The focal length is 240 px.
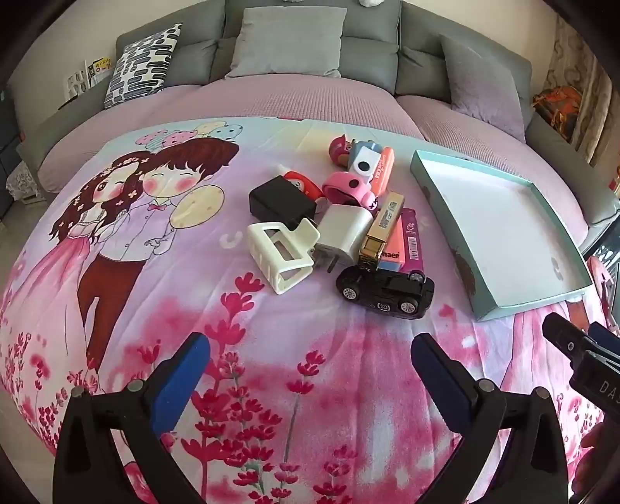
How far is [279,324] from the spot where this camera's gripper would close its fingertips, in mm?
42

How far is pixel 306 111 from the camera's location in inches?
16.49

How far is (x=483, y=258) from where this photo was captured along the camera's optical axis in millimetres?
209

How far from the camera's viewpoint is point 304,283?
188 mm

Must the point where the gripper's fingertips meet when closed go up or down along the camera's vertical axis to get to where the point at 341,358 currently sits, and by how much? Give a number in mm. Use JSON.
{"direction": "down", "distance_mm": 28}

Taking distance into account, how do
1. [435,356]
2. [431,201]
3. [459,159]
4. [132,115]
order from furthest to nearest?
1. [132,115]
2. [459,159]
3. [431,201]
4. [435,356]

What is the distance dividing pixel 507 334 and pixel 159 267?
33.4 cm

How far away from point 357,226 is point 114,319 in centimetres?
22.2

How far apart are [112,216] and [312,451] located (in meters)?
0.32

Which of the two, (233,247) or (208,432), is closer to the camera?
(208,432)

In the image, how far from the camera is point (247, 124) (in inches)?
13.69

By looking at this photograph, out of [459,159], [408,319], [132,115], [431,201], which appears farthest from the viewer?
[132,115]

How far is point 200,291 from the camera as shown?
6.95 inches

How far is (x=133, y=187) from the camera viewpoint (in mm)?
246

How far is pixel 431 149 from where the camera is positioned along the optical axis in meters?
0.35

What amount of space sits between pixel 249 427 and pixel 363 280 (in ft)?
0.43

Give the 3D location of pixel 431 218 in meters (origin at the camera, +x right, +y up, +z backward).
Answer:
(0.138, 0.056, -0.241)

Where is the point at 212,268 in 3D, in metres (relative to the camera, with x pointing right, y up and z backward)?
(-0.081, -0.001, -0.189)

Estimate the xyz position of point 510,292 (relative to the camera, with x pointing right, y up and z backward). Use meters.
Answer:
(0.217, -0.028, -0.186)

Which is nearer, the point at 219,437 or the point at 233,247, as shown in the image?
the point at 219,437

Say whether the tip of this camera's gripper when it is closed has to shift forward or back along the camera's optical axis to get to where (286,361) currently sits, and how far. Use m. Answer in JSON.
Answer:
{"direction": "forward", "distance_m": 0.020}

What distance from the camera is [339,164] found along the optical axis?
278 millimetres

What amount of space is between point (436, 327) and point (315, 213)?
0.15m

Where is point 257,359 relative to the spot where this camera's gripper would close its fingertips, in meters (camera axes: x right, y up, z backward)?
(-0.034, -0.028, -0.019)

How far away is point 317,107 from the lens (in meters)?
0.43

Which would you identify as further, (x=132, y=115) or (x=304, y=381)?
(x=132, y=115)

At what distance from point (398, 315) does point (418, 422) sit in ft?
0.26
